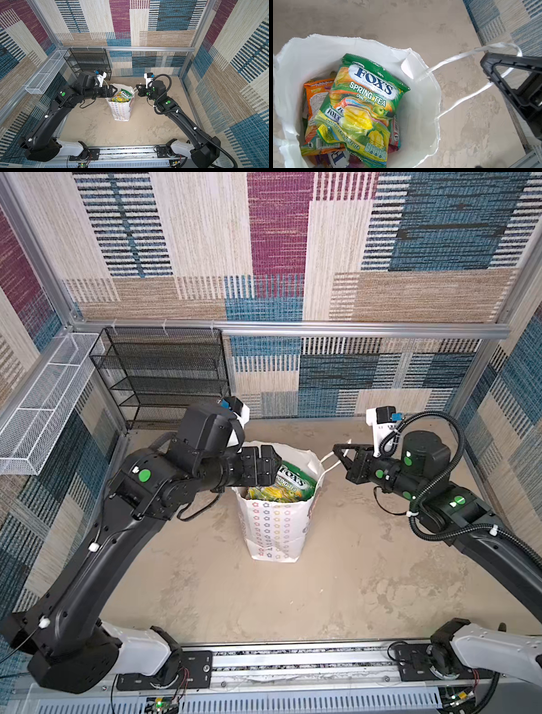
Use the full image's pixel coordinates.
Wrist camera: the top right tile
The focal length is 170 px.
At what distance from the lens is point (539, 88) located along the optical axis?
7.60 inches

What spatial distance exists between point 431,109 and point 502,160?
51.5 centimetres

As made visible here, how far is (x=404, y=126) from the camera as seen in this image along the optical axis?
34.1cm

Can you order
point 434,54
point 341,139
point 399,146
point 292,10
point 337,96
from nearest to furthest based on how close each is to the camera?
point 341,139, point 337,96, point 399,146, point 292,10, point 434,54

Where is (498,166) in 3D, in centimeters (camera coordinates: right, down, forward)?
(31.1, 26.4, 61.3)

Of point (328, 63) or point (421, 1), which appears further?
point (421, 1)

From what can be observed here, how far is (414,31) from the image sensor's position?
0.618 meters

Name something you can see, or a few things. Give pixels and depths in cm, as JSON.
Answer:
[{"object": "snacks", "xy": [364, 103], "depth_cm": 28.3}]

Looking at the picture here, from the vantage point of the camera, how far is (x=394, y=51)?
268 millimetres

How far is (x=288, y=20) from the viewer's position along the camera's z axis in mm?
438

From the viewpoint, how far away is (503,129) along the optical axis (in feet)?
2.216

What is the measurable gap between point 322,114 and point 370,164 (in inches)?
3.94

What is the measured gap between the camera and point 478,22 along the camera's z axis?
2.672 ft

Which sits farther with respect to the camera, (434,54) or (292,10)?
(434,54)

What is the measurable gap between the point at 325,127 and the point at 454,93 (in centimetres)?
47.0

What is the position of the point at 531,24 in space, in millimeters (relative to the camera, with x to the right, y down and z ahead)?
(443, -202, 632)

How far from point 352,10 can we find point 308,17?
13.1 cm

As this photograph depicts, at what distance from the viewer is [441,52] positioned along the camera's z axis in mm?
647
